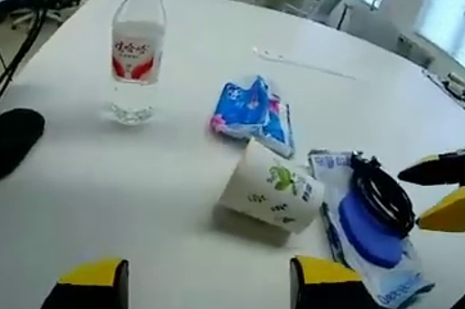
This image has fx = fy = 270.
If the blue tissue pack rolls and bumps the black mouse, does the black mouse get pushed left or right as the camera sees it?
Left.
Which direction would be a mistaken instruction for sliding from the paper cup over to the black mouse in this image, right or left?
Right.
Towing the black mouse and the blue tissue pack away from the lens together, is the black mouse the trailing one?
Yes.
